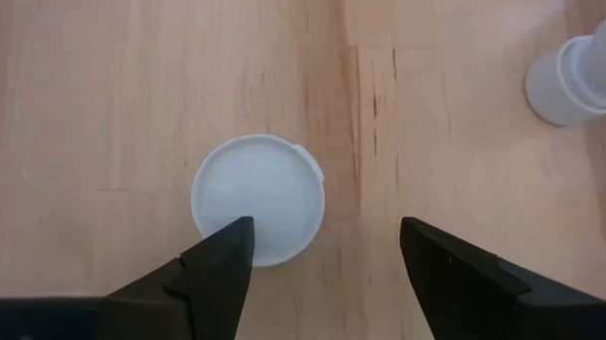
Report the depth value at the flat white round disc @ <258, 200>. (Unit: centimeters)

11.2 centimeters

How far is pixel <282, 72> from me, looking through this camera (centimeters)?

12.5 centimeters

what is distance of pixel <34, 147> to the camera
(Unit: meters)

0.105 meters

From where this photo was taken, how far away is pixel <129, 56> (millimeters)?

116 millimeters

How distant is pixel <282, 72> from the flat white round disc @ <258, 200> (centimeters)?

5.1 centimeters

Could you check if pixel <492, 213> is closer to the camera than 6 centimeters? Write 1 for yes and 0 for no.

0

